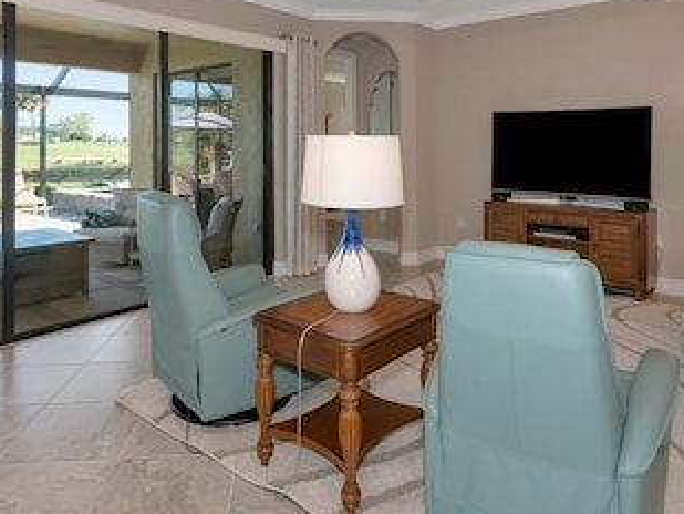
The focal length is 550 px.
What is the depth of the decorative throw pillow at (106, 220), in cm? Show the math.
Edge pixels: (81, 220), (125, 220)
Physical size ~ 34.6 cm
Size in pixels = 125 - 81 = 44 px
Distance from the camera = focal length * physical size / size in pixels = 550 * 34.6 / 44 = 432.5 cm
